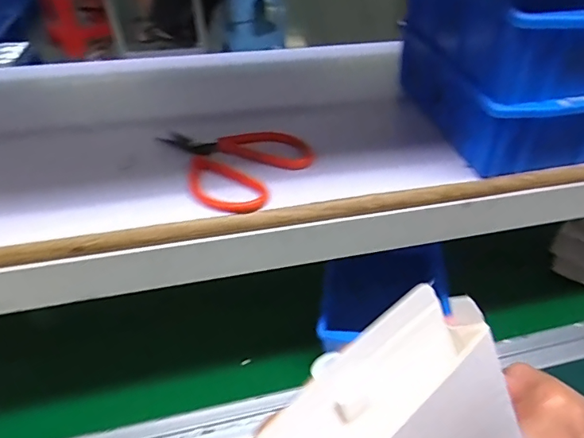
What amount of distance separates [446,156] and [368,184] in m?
0.071

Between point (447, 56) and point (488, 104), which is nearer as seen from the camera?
point (488, 104)

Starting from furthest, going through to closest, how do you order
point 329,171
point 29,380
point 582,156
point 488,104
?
point 29,380 > point 329,171 > point 582,156 > point 488,104

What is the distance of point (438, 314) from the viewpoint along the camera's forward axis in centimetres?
14.2

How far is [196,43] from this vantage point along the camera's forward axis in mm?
2744

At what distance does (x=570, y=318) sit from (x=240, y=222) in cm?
44.8

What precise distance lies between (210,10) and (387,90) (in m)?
2.459

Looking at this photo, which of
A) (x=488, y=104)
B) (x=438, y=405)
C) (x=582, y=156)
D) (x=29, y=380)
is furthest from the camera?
(x=29, y=380)

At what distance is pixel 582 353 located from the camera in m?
0.487

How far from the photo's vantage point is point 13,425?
1.683 feet

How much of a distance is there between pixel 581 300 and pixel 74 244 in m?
0.551

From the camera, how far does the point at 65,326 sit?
54.1cm

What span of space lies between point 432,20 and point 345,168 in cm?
14.4

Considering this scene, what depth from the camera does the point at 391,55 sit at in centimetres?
48.5

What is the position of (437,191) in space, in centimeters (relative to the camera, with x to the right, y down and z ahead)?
(11.0, -2.0, 35.2)

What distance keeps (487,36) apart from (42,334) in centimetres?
51.1

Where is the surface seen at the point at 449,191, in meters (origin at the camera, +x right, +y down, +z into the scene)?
(0.121, -0.021, 0.355)

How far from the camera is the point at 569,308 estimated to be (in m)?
0.551

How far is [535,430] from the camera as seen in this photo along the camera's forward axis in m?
0.172

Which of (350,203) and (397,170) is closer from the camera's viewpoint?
(350,203)

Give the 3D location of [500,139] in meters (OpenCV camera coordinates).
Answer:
(0.153, -0.058, 0.337)

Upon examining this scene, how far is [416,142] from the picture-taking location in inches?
16.16

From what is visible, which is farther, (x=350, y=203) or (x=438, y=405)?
(x=350, y=203)
